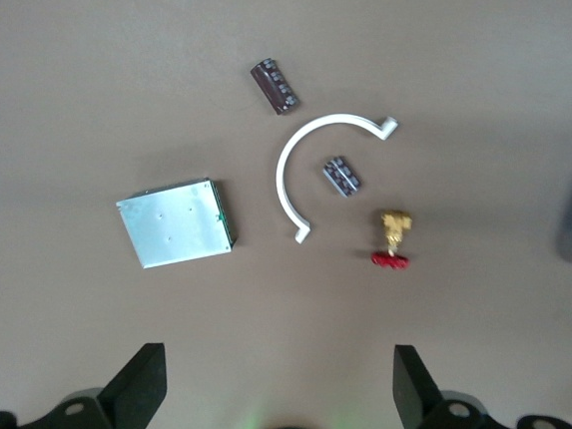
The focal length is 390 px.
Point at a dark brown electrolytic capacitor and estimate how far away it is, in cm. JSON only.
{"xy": [266, 73], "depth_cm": 44.9}
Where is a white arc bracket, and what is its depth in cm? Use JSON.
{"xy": [383, 131], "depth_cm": 47.0}
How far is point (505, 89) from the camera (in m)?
0.468
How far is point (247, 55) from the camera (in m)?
0.467
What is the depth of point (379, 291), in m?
0.570
